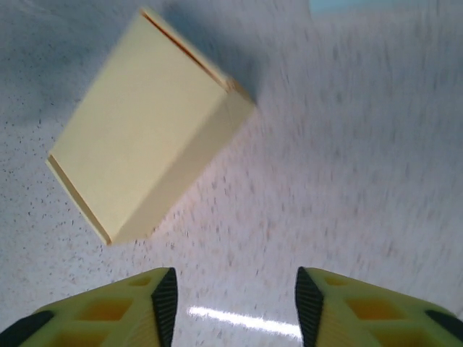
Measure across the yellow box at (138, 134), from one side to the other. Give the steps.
True span ≈ 11.1 cm
Opposite edges: (88, 92), (193, 181)
Span in the image = √((193 - 88)² + (181 - 92)²) = 138 px
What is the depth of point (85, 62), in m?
0.291
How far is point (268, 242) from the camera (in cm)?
20.6
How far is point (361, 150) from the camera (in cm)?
18.3
